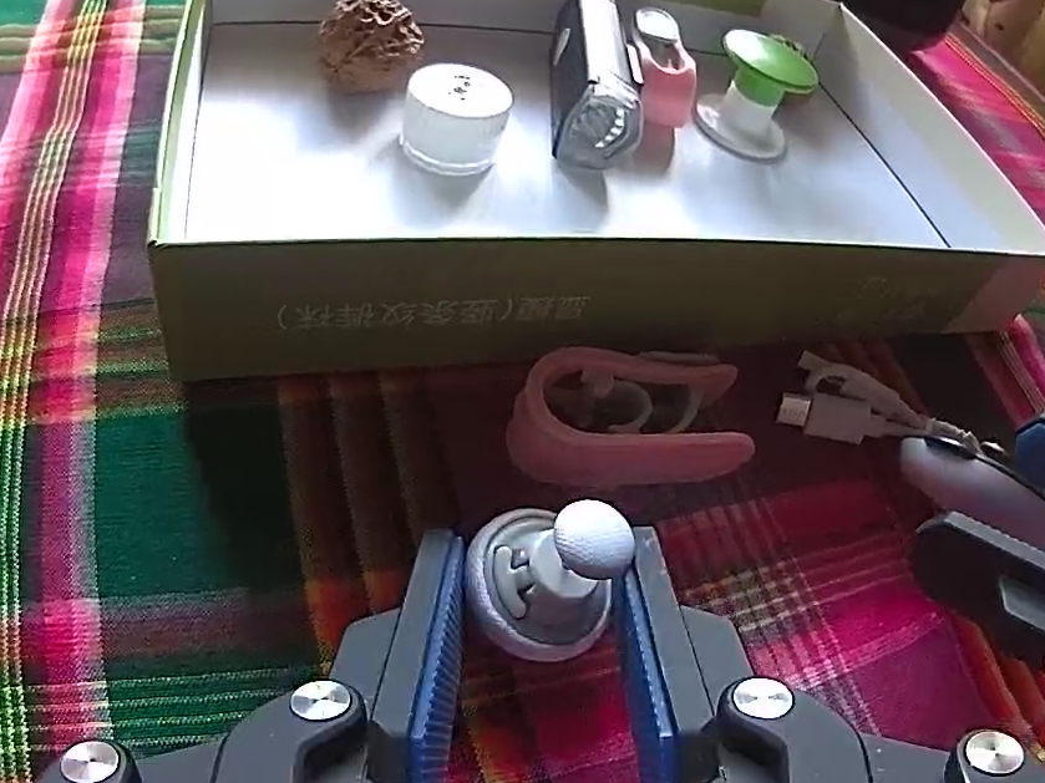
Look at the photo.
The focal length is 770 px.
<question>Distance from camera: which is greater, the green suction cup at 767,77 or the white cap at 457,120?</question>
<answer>green suction cup</answer>
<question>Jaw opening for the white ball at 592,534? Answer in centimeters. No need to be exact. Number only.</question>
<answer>1</answer>
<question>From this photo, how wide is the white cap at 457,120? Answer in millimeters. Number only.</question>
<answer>27</answer>
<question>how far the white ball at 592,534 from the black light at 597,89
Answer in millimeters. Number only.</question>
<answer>127</answer>
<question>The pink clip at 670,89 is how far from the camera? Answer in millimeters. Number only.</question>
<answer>221</answer>
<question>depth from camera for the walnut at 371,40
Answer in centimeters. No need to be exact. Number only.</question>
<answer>19</answer>
